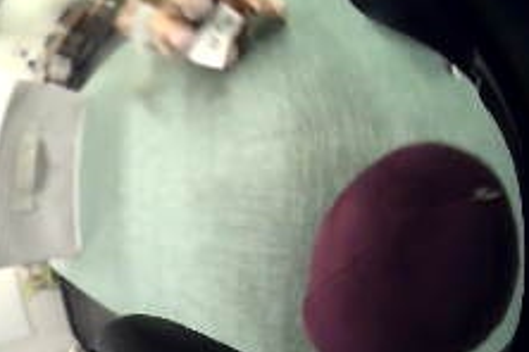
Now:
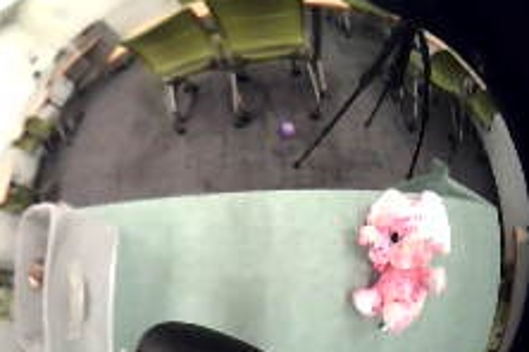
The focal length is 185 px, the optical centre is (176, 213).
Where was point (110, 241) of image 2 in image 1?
[76, 109]
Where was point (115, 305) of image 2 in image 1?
[83, 180]
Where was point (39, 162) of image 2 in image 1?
hidden
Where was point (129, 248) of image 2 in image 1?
[95, 107]
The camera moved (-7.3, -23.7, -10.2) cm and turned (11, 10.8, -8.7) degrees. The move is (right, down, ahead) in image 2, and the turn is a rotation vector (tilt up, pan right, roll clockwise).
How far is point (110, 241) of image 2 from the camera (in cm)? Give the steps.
In image 1: (76, 109)
Lens distortion: too large to triangulate
Depth ≈ 39.6 cm
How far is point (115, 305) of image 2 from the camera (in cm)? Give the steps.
In image 1: (83, 180)
Lens distortion: too large to triangulate
Depth ≈ 37.3 cm
